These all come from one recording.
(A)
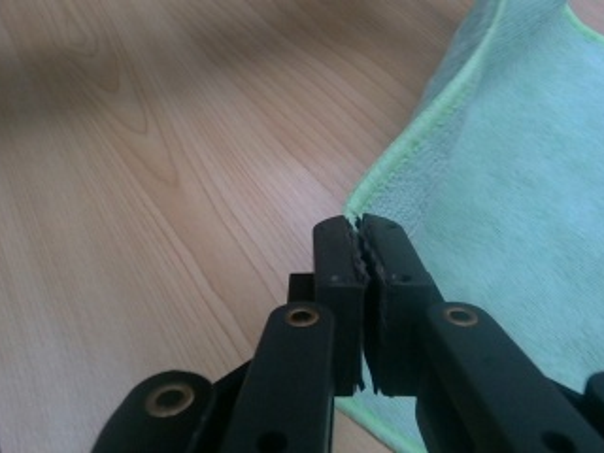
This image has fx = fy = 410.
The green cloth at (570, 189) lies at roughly 18.2 centimetres from the camera.
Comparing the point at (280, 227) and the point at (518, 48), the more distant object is the point at (518, 48).
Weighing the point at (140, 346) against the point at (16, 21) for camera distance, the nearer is the point at (140, 346).
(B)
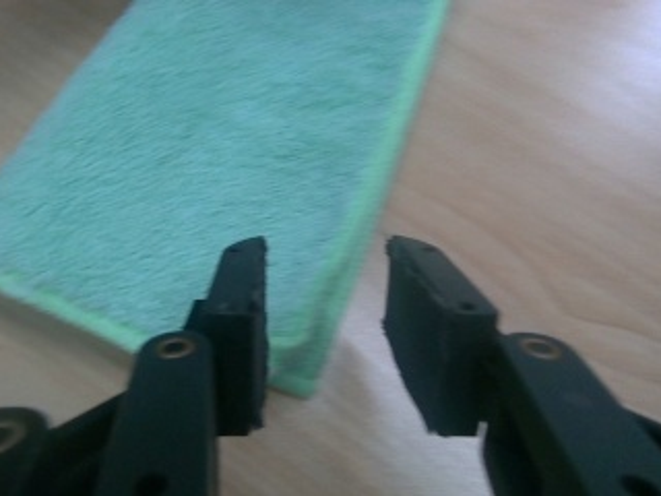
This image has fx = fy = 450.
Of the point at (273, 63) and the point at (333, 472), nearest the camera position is the point at (333, 472).
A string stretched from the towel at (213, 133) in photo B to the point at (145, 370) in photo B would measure 13.2 centimetres.
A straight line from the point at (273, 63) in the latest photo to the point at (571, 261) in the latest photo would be 14.1 centimetres long.
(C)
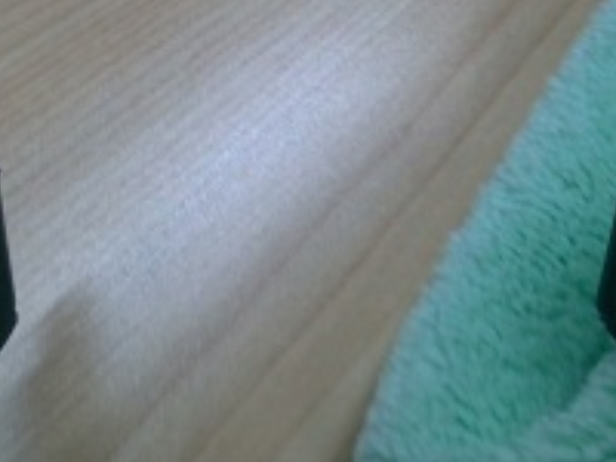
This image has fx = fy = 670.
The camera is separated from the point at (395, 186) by 14.1 centimetres.
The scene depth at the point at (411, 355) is 11.3 centimetres.
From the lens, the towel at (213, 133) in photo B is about 17.5 centimetres away.
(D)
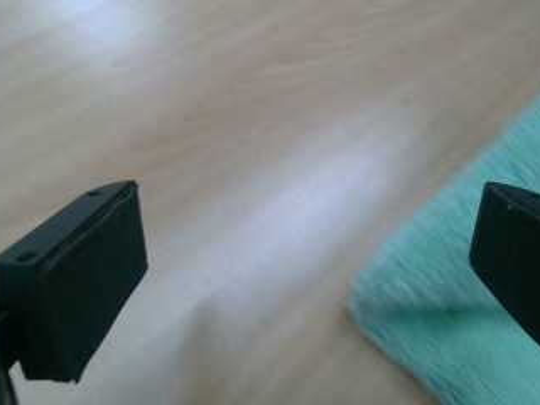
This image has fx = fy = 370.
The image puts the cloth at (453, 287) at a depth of 14.5 centimetres.
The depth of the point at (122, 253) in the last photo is 8.6 centimetres.
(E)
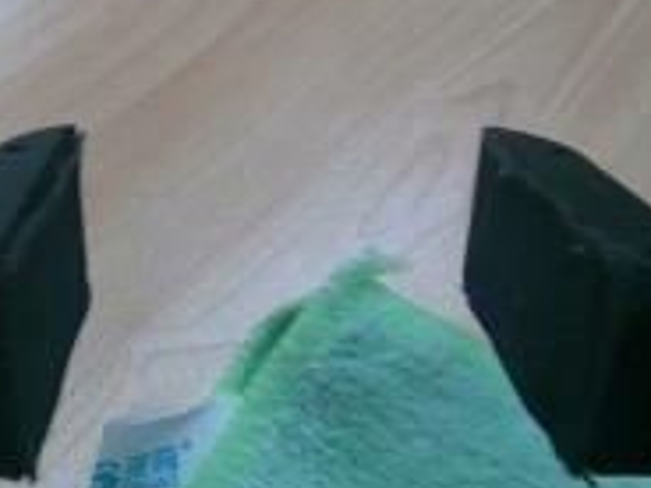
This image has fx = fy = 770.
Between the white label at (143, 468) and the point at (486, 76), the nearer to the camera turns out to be the white label at (143, 468).
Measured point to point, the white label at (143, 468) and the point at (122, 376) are 2.0 centimetres apart.
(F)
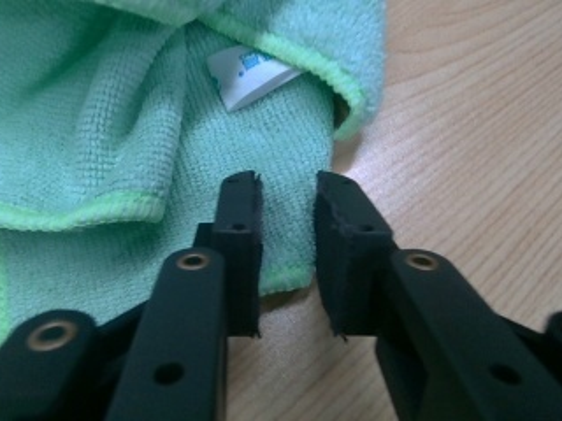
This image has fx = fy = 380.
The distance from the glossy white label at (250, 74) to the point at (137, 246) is 5.8 centimetres.
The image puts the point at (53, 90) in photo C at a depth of 13.4 centimetres.
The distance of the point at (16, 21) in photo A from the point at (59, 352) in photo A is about 22.9 centimetres.
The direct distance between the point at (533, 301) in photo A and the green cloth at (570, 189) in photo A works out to 6.1 centimetres.
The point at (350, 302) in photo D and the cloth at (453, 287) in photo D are 4.2 centimetres apart.
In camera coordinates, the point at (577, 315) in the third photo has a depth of 11.2 centimetres.
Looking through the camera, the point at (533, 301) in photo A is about 15.8 centimetres away.
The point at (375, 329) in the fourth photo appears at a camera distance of 14.5 centimetres.
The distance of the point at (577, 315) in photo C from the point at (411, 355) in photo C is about 2.8 centimetres.
